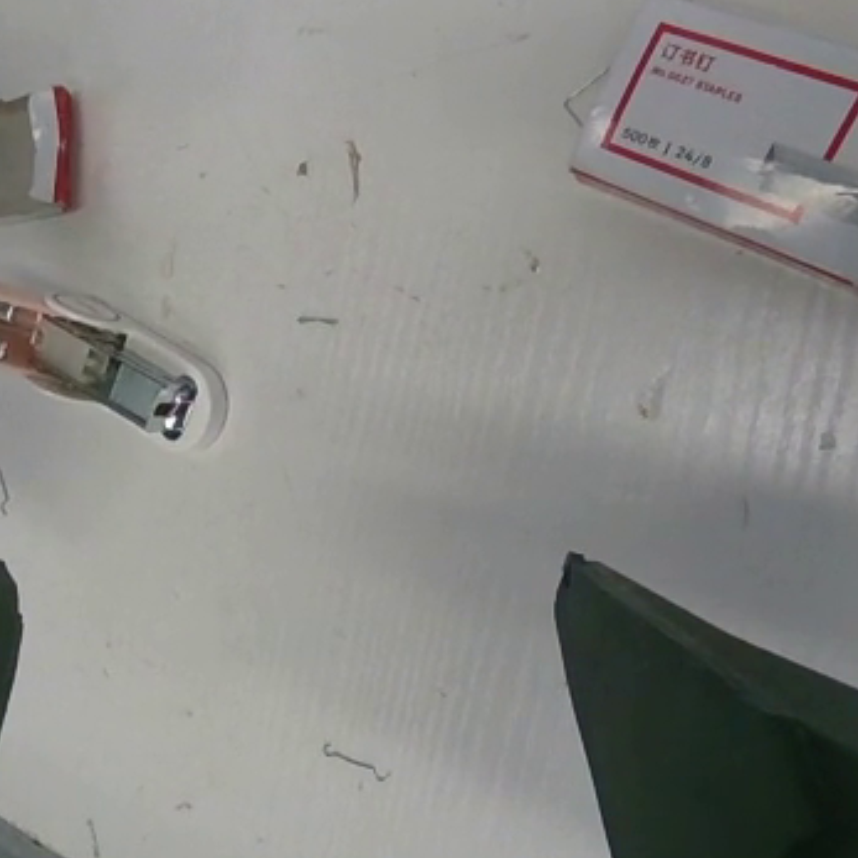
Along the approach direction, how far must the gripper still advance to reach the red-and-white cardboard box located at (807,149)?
Approx. 8.1 centimeters
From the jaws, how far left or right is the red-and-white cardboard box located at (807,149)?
9.8 centimeters to the right
